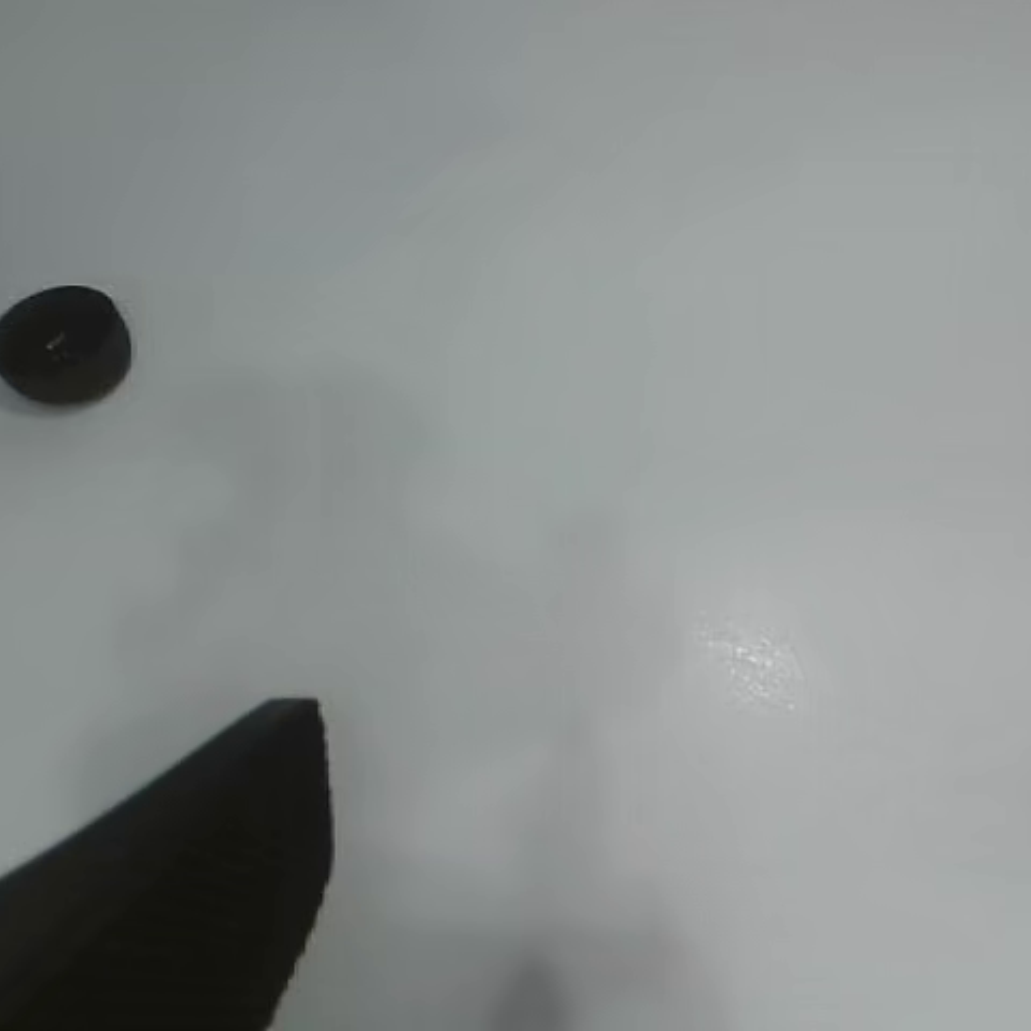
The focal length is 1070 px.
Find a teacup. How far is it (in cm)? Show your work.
Location: (59, 344)
Opposite edges: (17, 392), (110, 299)
Span in pixels = √((110 - 17)² + (392 - 299)²) = 132 px
Actual span ≈ 4.8 cm
Depth = focal length · actual span / span in pixels = 1070 · 4.8 / 132 = 38.9 cm
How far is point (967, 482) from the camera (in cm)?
41.0
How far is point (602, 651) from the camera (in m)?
0.371
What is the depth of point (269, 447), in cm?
40.6
